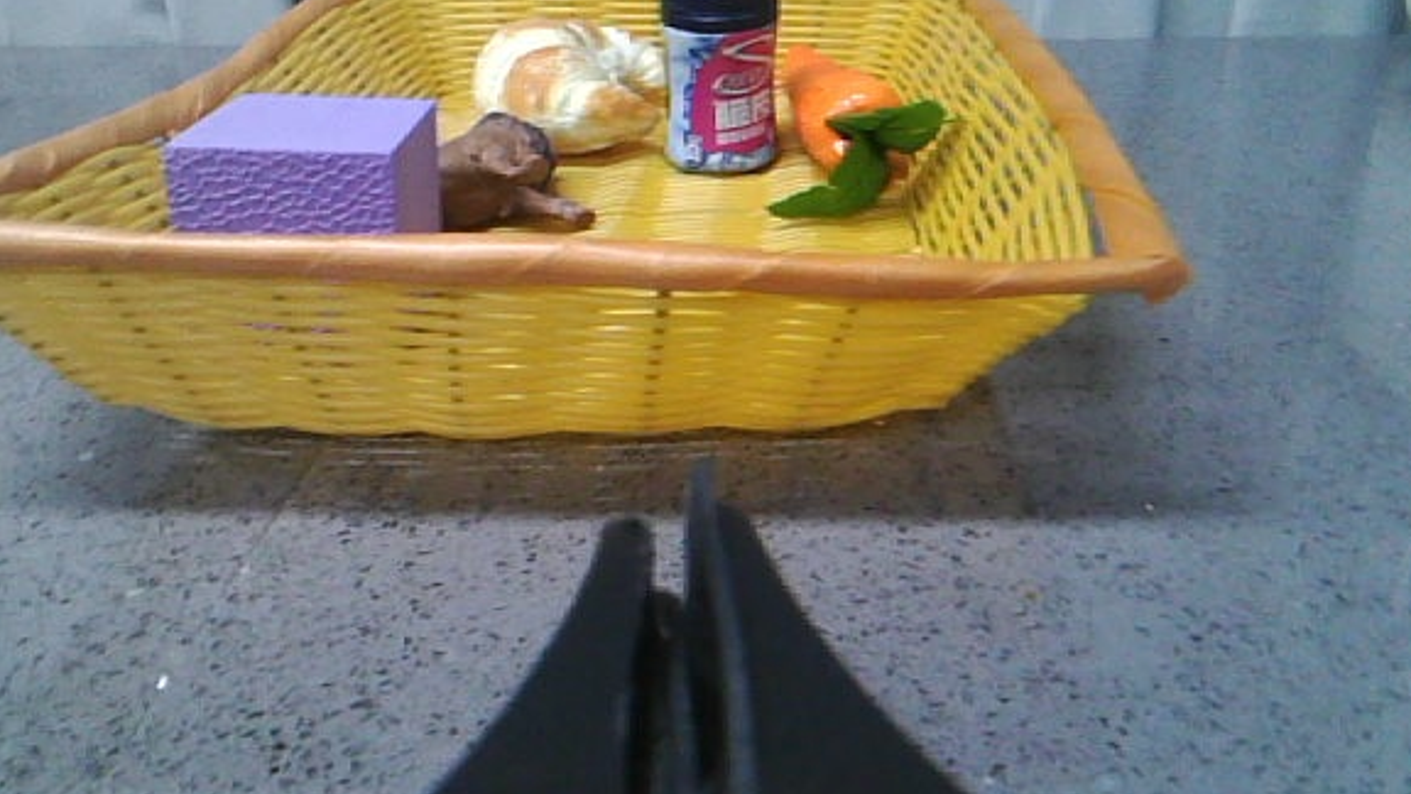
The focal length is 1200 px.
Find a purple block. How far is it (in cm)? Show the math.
Position in the image: (280, 162)
Opposite edges: (165, 162), (437, 162)
Size in pixels = 437 - 165 = 272 px
Physical size ~ 7.4 cm
Depth = focal length * physical size / size in pixels = 1200 * 7.4 / 272 = 32.6 cm
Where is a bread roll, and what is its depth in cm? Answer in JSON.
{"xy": [584, 82], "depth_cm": 50.0}
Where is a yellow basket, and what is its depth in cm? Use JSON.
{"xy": [689, 314], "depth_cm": 25.5}
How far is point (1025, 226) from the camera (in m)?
0.32
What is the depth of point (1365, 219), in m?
0.45
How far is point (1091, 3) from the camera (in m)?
0.73
